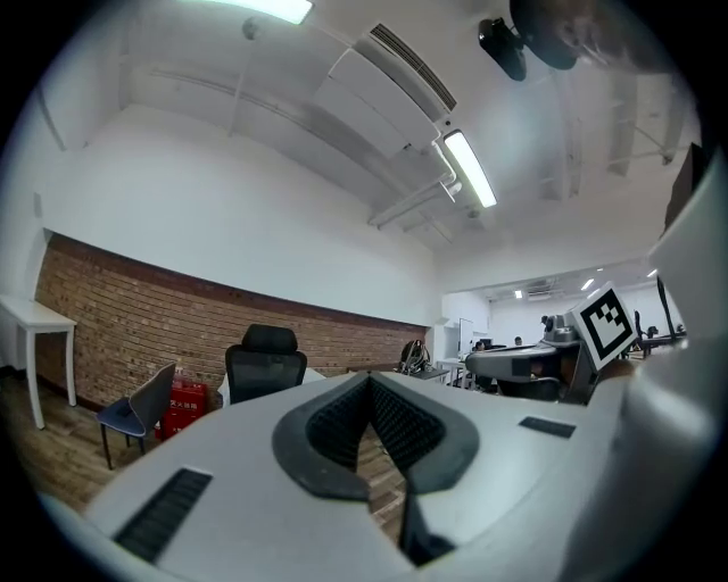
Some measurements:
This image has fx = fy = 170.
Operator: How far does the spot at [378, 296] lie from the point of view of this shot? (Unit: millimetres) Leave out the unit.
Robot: 2282
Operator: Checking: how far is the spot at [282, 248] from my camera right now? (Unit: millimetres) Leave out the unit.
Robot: 1539
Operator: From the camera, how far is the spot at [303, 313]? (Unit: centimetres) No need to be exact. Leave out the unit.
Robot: 172
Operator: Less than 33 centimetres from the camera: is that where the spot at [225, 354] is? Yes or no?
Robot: No
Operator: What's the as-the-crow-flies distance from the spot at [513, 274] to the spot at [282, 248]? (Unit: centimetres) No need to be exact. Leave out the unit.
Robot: 325
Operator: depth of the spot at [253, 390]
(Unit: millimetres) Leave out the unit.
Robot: 842
